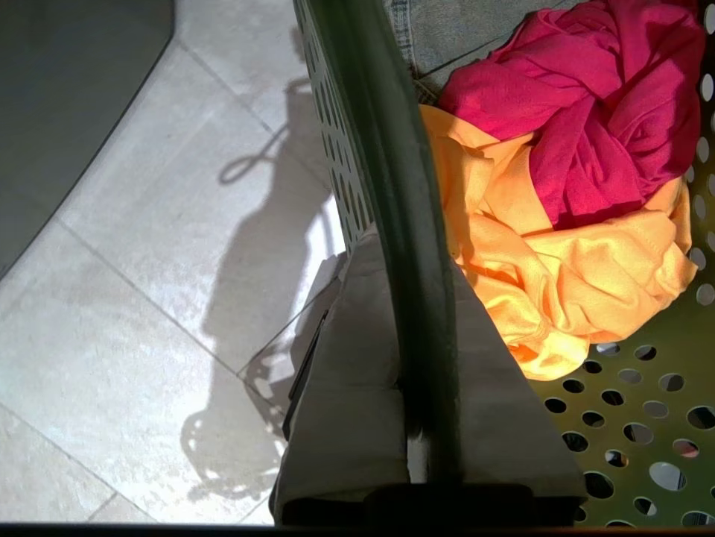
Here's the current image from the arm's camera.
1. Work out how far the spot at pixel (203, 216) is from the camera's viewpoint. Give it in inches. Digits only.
20.1
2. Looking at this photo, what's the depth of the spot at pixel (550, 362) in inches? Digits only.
11.3
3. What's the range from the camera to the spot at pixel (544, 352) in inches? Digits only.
11.3
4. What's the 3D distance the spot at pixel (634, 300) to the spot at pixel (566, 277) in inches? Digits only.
1.6
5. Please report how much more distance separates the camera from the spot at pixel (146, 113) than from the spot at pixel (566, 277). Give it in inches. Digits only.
8.5
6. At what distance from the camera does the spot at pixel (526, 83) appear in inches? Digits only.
10.6
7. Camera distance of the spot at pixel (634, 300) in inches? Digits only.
10.7
